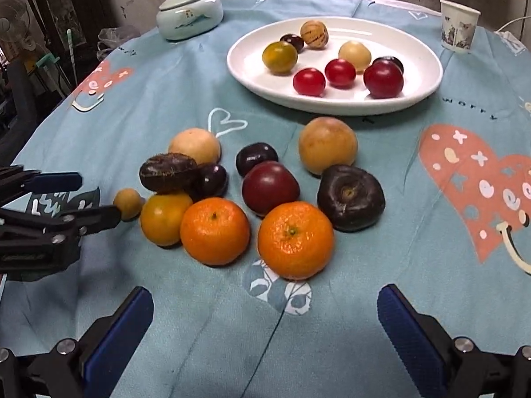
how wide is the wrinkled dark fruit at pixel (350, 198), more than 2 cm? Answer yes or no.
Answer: yes
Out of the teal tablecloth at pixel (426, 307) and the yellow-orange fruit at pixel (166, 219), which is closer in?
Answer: The teal tablecloth is nearer the lens.
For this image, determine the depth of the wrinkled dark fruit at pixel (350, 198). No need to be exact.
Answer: Close to 17 cm.
